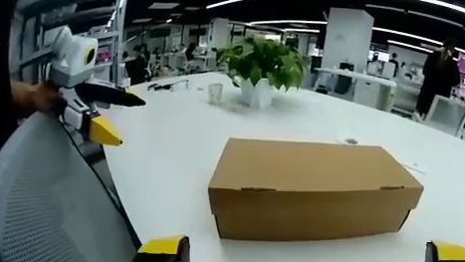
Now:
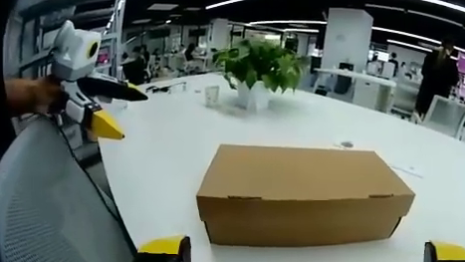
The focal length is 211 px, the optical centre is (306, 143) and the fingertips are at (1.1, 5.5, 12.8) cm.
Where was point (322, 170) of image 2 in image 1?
[331, 163]
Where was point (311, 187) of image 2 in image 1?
[322, 179]
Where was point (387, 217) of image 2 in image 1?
[397, 210]
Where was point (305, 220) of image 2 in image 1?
[316, 213]
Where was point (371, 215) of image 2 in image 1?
[381, 208]
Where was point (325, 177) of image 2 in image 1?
[335, 170]
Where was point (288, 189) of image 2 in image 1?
[299, 181]
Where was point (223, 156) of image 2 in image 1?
[232, 150]
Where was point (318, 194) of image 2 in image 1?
[329, 186]
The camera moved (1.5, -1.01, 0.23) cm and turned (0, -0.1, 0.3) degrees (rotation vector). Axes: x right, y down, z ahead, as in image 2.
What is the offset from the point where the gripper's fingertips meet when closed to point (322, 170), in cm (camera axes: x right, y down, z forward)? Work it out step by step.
In image 1: (331, 163)
Lens distortion: small
With the camera's turn undone = (331, 163) rotated by (0, 0.1, -0.3) degrees = (331, 163)
Parallax in x = 331 - 322 = 9 px, too small to triangulate
Depth ≈ 31.1 cm
Right of the camera = (x - centre x) × depth / focal length = (322 - 306) × 31.1 / 211 = 2.4 cm
Down from the camera = (y - centre y) × depth / focal length = (170 - 143) × 31.1 / 211 = 4.0 cm
From the fingertips = (right, down, depth) - fingertips = (2.4, 4.0, 31.1) - (1.1, 5.5, 12.8) = (1.3, -1.5, 18.3) cm
Between the fingers? no
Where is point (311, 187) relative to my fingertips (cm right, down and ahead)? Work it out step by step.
In image 1: (322, 179)
Lens distortion: small
With the camera's turn undone = (322, 179) rotated by (0, 0.1, -0.3) degrees = (323, 179)
Parallax in x = 323 - 311 = 12 px
Pixels from centre = 323 - 306 = 17 px
Depth = (focal length × move right - pixels from centre × move ahead) / parallax = (211 × 1.5 - 17 × 0.23) / 12 = (316.5 - 3.91) / 12 = 312.59 / 12 = 26.0 cm
Right of the camera = (x - centre x) × depth / focal length = (311 - 306) × 26.0 / 211 = 0.6 cm
Down from the camera = (y - centre y) × depth / focal length = (187 - 143) × 26.0 / 211 = 5.4 cm
From the fingertips = (right, down, depth) - fingertips = (0.6, 5.4, 26.0) - (1.1, 5.5, 12.8) = (-0.5, -0.1, 13.2) cm
Between the fingers? no
